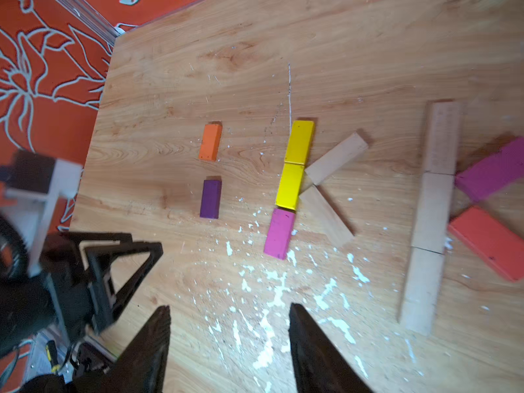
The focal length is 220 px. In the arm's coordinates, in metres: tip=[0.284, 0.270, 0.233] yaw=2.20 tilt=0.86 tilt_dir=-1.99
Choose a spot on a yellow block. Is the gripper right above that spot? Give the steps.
Yellow block: pixel (297, 152)
Spot straight below the gripper: (318, 276)
Offset right in the image: about -0.013 m
Offset up in the image: about 0.154 m
Image right, in the arm's axes = (cos(yaw), sin(yaw)) = (cos(2.20), sin(2.20)) = (-0.589, 0.808)
Image up, in the arm's axes = (-sin(yaw), cos(yaw)) = (-0.808, -0.589)
Move = offset right * image right + offset up * image up = -0.013 * (-0.589, 0.808) + 0.154 * (-0.808, -0.589) = (-0.117, -0.101) m
Target = tip + move = (0.284, 0.270) + (-0.117, -0.101) = (0.167, 0.169) m
Length of the move = sqrt((-0.117)^2 + (-0.101)^2) = 0.155 m
Lined up (within 0.02 m)? 0.155 >= 0.02, so no
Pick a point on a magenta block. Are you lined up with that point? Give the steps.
Magenta block: pixel (282, 223)
Spot straight below the gripper: (318, 276)
Offset right in the image: about -0.039 m
Offset up in the image: about 0.063 m
Image right, in the arm's axes = (cos(yaw), sin(yaw)) = (cos(2.20), sin(2.20)) = (-0.589, 0.808)
Image up, in the arm's axes = (-sin(yaw), cos(yaw)) = (-0.808, -0.589)
Move = offset right * image right + offset up * image up = -0.039 * (-0.589, 0.808) + 0.063 * (-0.808, -0.589) = (-0.028, -0.069) m
Target = tip + move = (0.284, 0.270) + (-0.028, -0.069) = (0.256, 0.201) m
Length of the move = sqrt((-0.028)^2 + (-0.069)^2) = 0.074 m
Lined up (within 0.02 m)? 0.074 >= 0.02, so no
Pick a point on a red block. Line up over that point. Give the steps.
Red block: pixel (474, 228)
Spot straight below the gripper: (318, 276)
Offset right in the image: about 0.146 m
Offset up in the image: about 0.048 m
Image right, in the arm's axes = (cos(yaw), sin(yaw)) = (cos(2.20), sin(2.20)) = (-0.589, 0.808)
Image up, in the arm's axes = (-sin(yaw), cos(yaw)) = (-0.808, -0.589)
Move = offset right * image right + offset up * image up = 0.146 * (-0.589, 0.808) + 0.048 * (-0.808, -0.589) = (-0.125, 0.090) m
Target = tip + move = (0.284, 0.270) + (-0.125, 0.090) = (0.159, 0.360) m
Length of the move = sqrt((-0.125)^2 + 0.090^2) = 0.154 m
Already lined up (within 0.02 m)? 0.154 >= 0.02, so no
